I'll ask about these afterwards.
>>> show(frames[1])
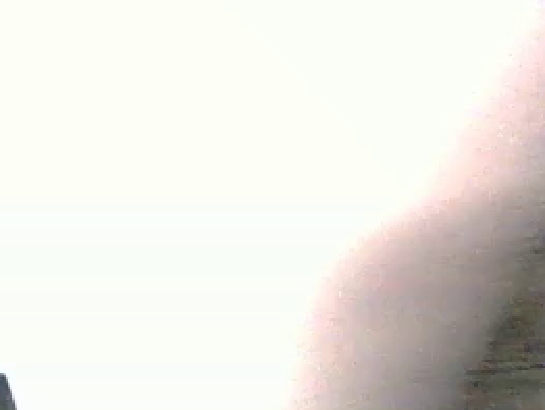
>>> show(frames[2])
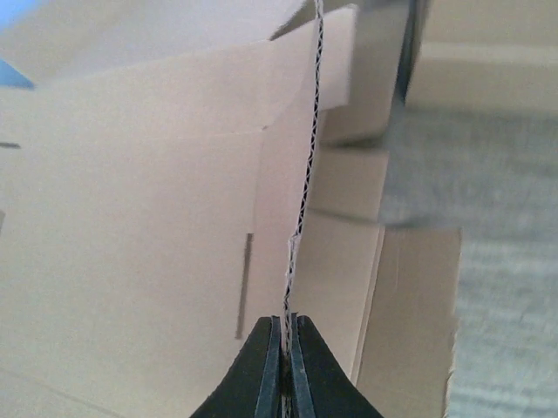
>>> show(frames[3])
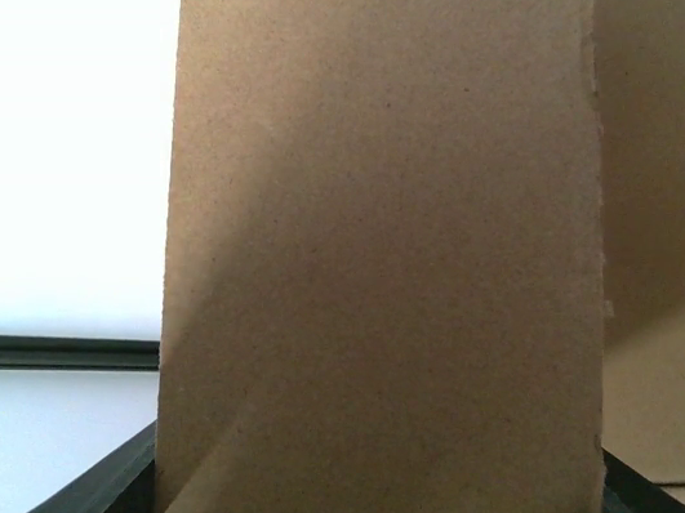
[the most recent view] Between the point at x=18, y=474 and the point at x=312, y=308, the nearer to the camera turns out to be the point at x=312, y=308.
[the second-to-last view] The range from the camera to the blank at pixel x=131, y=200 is 0.313 m.
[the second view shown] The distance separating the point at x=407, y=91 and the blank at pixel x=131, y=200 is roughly 0.270 m.
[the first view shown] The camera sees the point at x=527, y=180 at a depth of 0.196 m.
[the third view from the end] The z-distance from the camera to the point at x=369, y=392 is 0.202 m.
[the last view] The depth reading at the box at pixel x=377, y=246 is 0.063 m.
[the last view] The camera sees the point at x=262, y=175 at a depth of 0.065 m.
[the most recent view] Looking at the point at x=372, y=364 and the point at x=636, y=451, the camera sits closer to the point at x=372, y=364.
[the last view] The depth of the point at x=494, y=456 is 0.060 m.
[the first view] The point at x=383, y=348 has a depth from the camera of 0.205 m.
